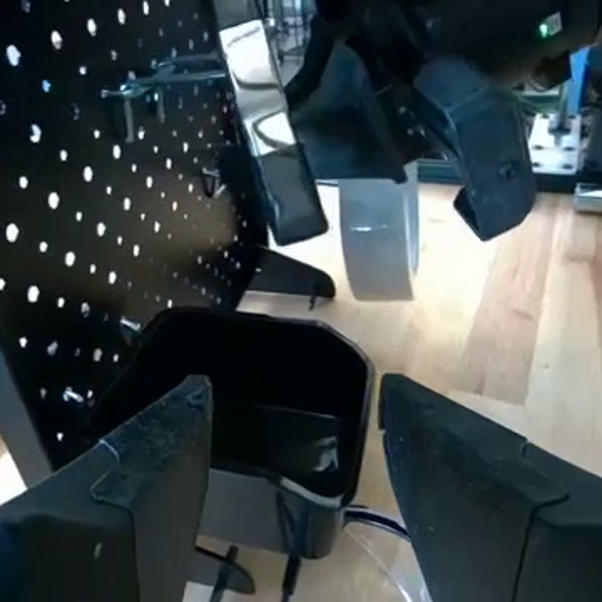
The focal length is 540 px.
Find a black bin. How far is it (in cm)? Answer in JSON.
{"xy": [290, 373], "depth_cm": 27.7}
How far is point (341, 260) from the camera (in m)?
0.505
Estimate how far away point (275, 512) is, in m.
0.193
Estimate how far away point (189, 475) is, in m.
0.081
